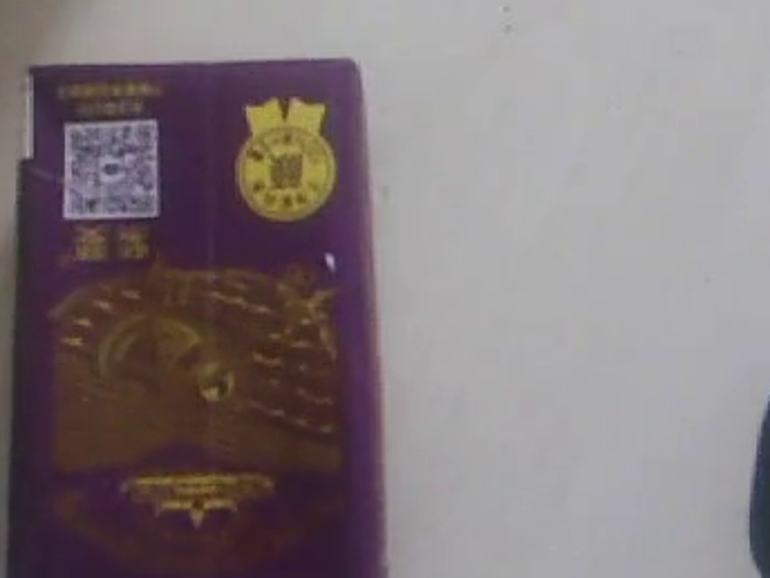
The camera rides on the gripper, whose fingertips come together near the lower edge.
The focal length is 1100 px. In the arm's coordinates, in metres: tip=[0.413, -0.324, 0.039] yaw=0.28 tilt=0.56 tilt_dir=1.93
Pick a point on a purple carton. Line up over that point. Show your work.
Purple carton: at (198, 547)
Going straight down, the gripper lands at: (336, 544)
Offset right in the picture ≈ -0.018 m
Offset up in the picture ≈ -0.001 m
Picture right, in the arm's axes = (cos(yaw), sin(yaw)) = (cos(0.28), sin(0.28)) = (0.961, 0.276)
Picture up, in the arm's axes = (-sin(yaw), cos(yaw)) = (-0.276, 0.961)
Move = offset right · picture right + offset up · picture up = -0.018 · (0.961, 0.276) + (-0.001) · (-0.276, 0.961) = (-0.017, -0.006) m
Goal = tip + move = (0.413, -0.324) + (-0.017, -0.006) = (0.396, -0.330) m
Length of the move = √((-0.017)² + (-0.006)²) = 0.018 m
Lined up before the move (within 0.02 m)? 0.018 < 0.02, so yes
